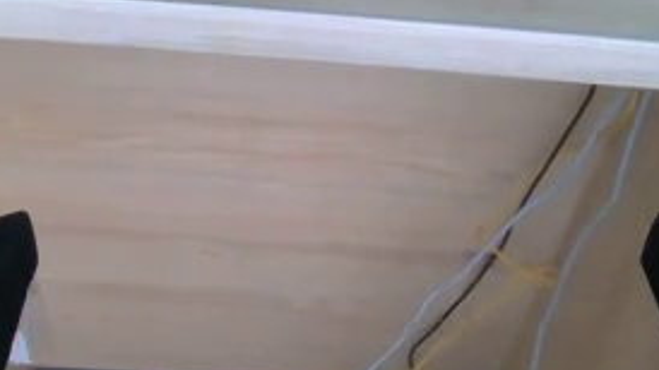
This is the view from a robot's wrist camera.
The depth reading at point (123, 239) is 40.9 inches.
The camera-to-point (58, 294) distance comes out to 43.7 inches.
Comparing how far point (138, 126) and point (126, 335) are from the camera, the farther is point (126, 335).
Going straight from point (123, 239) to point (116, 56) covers 10.8 inches.
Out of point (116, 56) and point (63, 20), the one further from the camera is point (116, 56).
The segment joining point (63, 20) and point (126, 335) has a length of 37.8 inches.
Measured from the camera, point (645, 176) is 33.3 inches away.
